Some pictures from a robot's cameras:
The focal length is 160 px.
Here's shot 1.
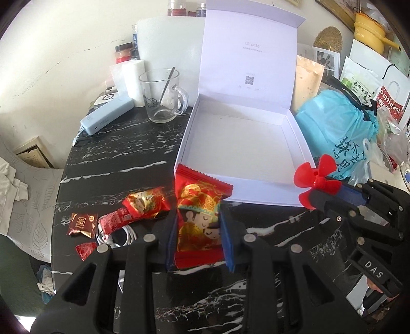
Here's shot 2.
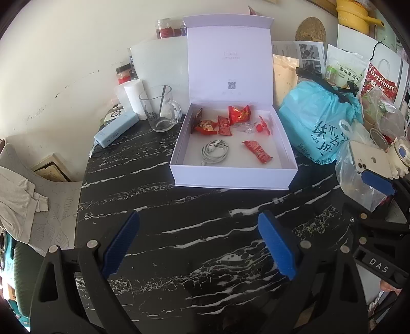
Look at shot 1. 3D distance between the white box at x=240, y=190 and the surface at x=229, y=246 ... 14.5 cm.
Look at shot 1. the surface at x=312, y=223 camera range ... 20.9 cm.
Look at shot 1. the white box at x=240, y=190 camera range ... 21.2 cm.
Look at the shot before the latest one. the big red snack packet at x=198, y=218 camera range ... 10.6 cm.
